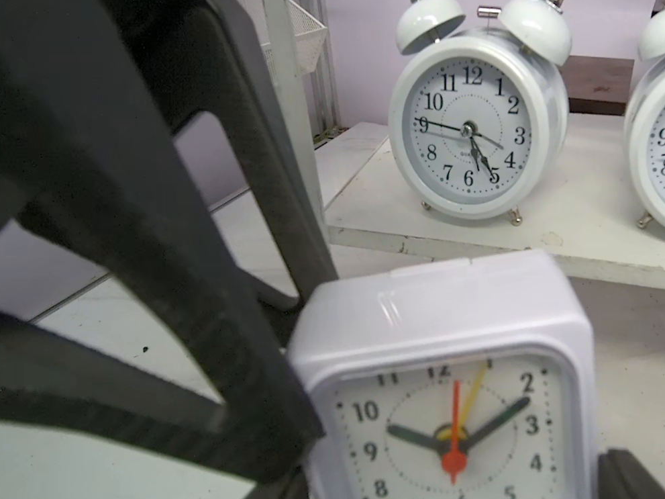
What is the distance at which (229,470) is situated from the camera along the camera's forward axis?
3.37 inches

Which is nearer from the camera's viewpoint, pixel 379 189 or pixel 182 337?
pixel 182 337

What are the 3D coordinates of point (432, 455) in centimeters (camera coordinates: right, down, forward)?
(2.0, 3.7, 8.7)

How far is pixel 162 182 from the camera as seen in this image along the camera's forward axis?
6.8 centimetres

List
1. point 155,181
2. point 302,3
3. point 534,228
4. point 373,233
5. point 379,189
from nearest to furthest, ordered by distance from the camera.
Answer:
1. point 155,181
2. point 534,228
3. point 373,233
4. point 379,189
5. point 302,3

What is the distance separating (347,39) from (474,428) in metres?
0.795

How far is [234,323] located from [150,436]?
0.081ft

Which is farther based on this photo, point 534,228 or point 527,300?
point 534,228

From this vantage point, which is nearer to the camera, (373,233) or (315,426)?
(315,426)

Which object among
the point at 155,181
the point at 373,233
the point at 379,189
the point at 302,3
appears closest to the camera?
the point at 155,181

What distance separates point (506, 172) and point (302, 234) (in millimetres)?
138

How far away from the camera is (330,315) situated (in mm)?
94

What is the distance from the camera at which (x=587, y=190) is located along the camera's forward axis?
0.238 meters

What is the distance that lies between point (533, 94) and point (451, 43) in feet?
0.137

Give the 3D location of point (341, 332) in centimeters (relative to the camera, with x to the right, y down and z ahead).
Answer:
(0.3, 1.4, 8.8)

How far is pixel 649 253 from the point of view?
0.609 feet

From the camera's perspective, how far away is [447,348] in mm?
78

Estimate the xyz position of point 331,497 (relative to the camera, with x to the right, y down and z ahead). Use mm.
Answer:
(1, 45, 94)

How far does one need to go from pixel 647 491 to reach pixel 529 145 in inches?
6.19

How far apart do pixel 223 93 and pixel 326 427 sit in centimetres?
6.5

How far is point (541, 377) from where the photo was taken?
7.7 centimetres

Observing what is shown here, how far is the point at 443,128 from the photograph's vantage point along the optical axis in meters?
0.216

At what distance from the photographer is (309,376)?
8.5cm
